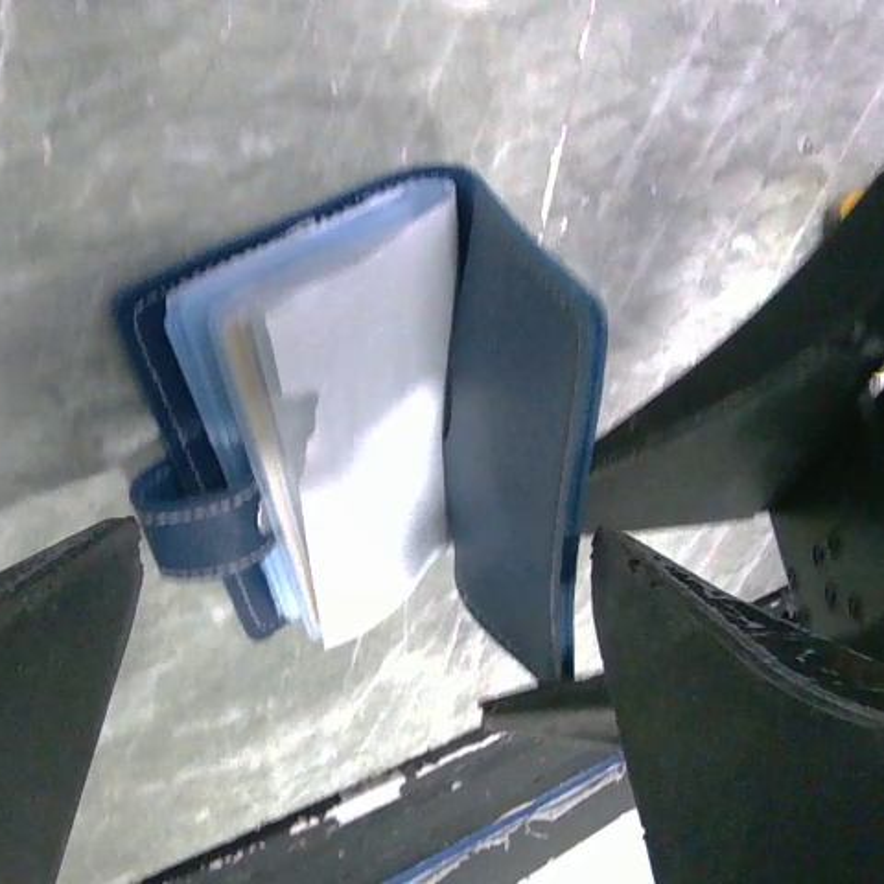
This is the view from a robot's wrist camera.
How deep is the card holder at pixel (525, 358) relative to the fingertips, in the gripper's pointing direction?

Around 2.6 centimeters.

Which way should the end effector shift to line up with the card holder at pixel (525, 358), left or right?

Right.

